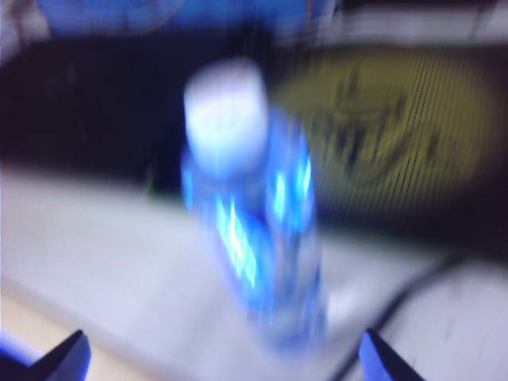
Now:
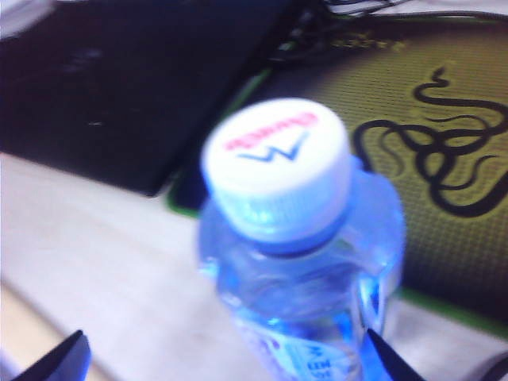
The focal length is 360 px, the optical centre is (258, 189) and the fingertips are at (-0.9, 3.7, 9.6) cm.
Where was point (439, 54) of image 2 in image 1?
[353, 67]
